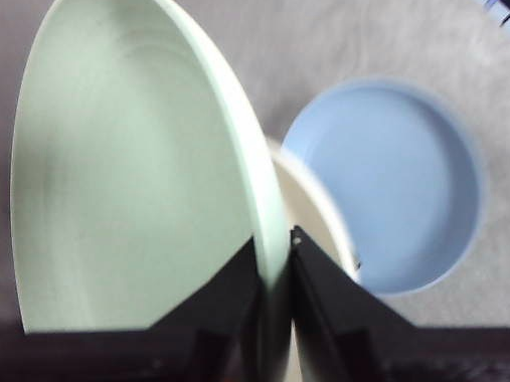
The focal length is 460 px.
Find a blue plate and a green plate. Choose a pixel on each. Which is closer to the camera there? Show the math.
Blue plate: at (394, 159), depth ≈ 42.6 cm
Green plate: at (144, 181), depth ≈ 18.0 cm
Compare the depths: 18.0 < 42.6
Answer: green plate
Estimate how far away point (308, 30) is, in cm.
64.0
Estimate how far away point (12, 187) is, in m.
0.220
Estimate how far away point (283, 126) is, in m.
0.544
